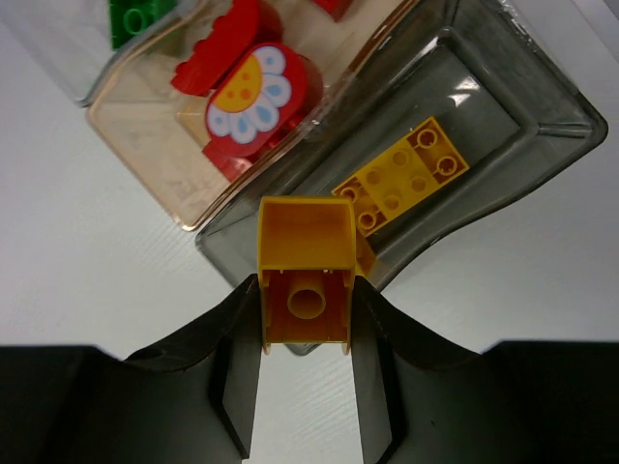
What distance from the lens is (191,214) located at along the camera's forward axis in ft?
0.63

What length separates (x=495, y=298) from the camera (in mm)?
217

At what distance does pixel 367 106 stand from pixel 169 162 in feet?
0.37

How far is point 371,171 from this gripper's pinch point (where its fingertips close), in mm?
74

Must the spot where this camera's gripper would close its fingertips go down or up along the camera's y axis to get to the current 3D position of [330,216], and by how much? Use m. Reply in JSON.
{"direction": "up", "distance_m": 0.026}

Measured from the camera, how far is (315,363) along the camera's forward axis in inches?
10.35

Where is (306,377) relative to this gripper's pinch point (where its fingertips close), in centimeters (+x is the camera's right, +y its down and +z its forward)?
(0.0, 8.3, 11.9)

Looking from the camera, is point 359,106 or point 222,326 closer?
point 222,326

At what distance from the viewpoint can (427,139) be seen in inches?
7.30

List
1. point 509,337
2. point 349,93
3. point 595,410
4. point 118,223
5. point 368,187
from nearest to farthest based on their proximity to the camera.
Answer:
point 595,410 < point 349,93 < point 368,187 < point 509,337 < point 118,223

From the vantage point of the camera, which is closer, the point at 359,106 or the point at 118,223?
the point at 359,106

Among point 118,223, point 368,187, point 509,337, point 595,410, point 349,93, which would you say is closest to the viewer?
point 595,410

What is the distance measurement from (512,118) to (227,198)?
146 mm

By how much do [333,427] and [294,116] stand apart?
0.22 meters

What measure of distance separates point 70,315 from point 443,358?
33.9 cm

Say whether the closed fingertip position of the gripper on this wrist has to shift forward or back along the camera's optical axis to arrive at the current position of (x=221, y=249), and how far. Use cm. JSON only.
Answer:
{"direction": "forward", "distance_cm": 4.2}

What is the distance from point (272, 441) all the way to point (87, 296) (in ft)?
0.62

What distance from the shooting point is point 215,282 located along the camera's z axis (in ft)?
0.88

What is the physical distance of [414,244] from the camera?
0.22 m

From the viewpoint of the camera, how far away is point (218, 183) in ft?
0.74

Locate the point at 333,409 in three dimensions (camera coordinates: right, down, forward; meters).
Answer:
(0.019, 0.127, 0.269)

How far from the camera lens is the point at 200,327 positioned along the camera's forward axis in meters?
0.09

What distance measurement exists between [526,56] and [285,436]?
0.928 feet

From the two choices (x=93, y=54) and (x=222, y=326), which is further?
(x=93, y=54)

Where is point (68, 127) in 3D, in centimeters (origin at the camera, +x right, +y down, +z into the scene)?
(-17.0, -7.4, 26.9)

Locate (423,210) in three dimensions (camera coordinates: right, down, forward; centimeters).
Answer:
(6.6, -1.1, 21.4)

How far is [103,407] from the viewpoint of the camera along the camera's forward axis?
4.1 cm
